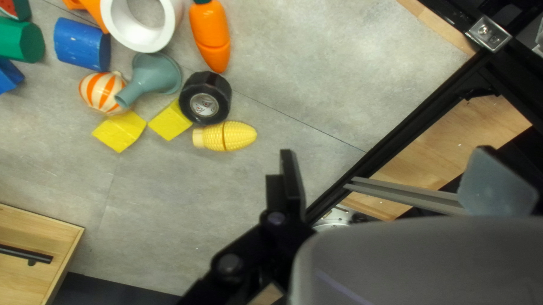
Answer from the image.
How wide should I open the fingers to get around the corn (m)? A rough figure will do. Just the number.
0.04
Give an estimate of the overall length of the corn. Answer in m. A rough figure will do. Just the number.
0.08
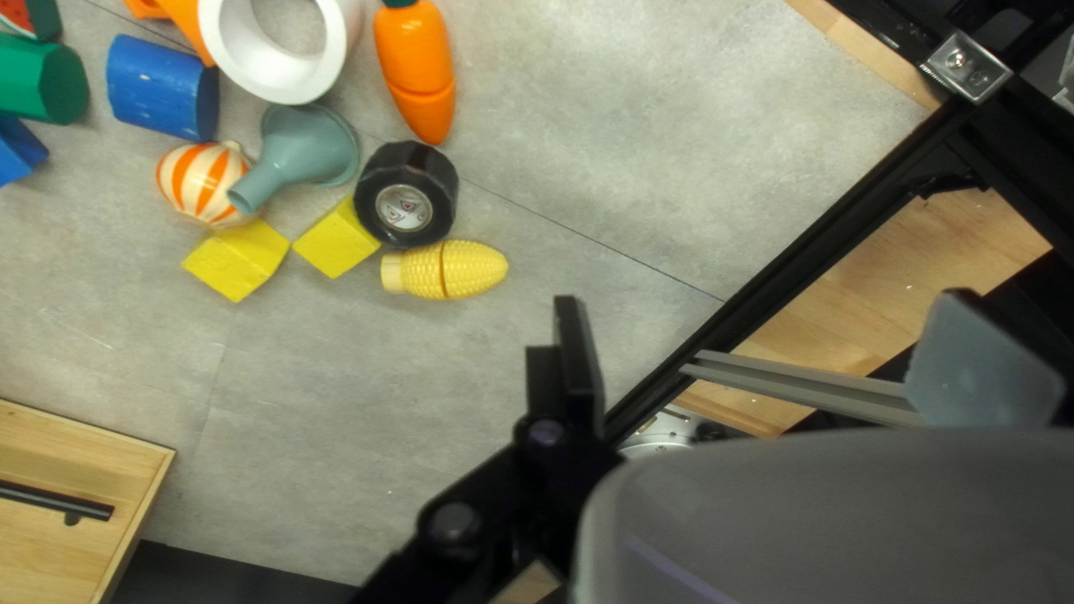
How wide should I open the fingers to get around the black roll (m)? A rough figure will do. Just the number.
0.06
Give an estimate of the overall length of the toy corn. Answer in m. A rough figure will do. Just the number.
0.08
